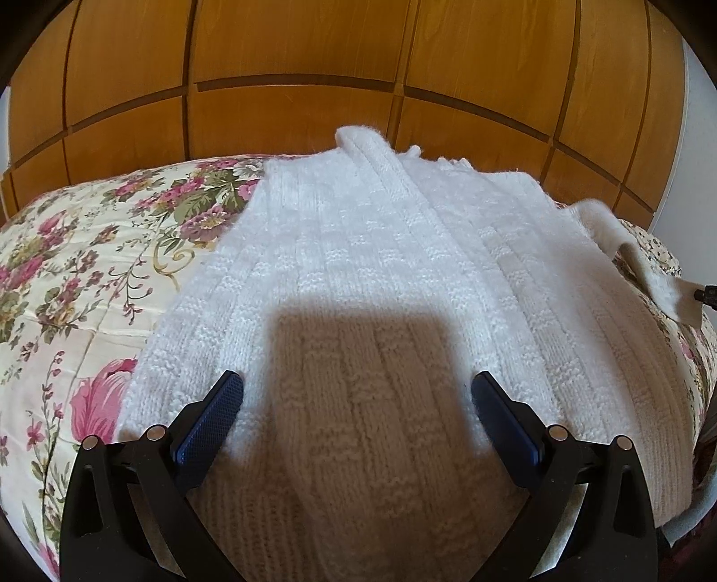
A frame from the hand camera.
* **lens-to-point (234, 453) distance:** 7.6 cm
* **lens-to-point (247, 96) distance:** 36.0 cm
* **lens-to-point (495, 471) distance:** 7.3 cm
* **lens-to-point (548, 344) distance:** 11.3 cm
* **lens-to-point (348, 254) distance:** 15.0 cm
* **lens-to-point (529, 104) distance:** 38.8 cm
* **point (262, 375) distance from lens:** 9.8 cm
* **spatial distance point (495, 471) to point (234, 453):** 8.9 cm
